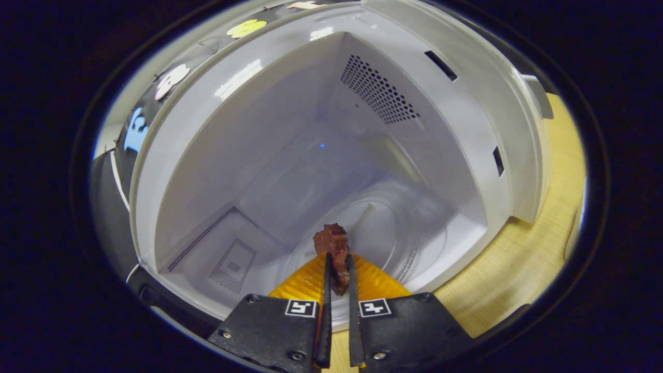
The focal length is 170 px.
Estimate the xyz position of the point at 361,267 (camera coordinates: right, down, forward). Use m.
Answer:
(0.022, 0.068, 0.115)

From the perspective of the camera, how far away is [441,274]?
0.099 metres

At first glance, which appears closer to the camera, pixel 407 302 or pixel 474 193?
pixel 407 302

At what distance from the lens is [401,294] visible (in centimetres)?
7.4

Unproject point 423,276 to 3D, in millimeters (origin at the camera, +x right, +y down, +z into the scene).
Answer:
(77, 83, 107)

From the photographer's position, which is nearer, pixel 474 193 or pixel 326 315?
pixel 326 315

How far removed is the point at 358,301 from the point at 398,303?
23mm

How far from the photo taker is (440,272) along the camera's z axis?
9.9 centimetres

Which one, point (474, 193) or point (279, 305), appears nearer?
point (279, 305)

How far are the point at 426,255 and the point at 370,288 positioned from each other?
0.072 metres

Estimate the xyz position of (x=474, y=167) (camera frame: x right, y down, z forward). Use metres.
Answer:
(0.094, -0.017, 0.079)

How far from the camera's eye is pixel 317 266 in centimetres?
11.6

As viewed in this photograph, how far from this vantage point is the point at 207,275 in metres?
0.142

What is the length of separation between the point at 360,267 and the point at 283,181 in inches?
10.35

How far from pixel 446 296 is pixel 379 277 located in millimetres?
93

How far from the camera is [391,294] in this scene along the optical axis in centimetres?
7.5

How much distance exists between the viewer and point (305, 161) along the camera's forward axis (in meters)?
0.329

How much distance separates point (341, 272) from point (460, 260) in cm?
10.3

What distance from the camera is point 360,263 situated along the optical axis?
0.120m

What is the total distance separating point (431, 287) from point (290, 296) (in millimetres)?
118

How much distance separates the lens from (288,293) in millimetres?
77
